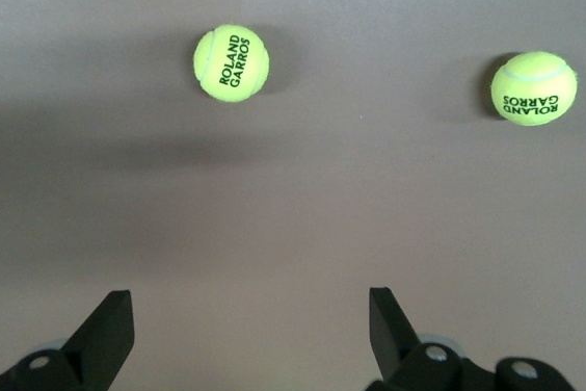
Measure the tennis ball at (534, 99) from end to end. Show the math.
True size ≈ 6.6 cm
Endpoints: (534, 52), (534, 125)
Apparent size = 125 - 52 = 73 px
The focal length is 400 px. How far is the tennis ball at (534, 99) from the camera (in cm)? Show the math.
Distance = focal length × true size / apparent size = 400 × 6.6 / 73 = 36.2 cm
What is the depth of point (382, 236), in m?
0.467
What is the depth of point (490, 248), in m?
0.474
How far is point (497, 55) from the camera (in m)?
0.399
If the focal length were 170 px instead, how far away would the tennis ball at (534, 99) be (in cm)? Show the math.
Distance = focal length × true size / apparent size = 170 × 6.6 / 73 = 15.4 cm
